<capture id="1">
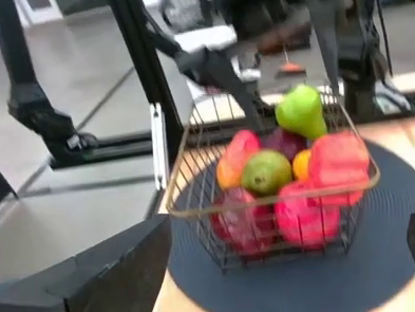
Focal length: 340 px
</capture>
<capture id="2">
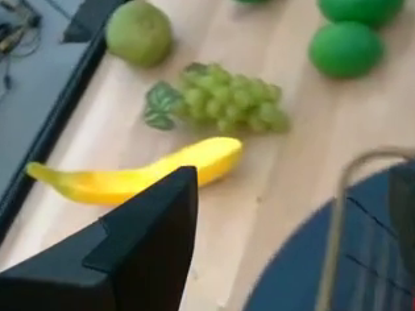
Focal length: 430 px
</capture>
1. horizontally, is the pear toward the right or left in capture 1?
right
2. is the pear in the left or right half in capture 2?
left
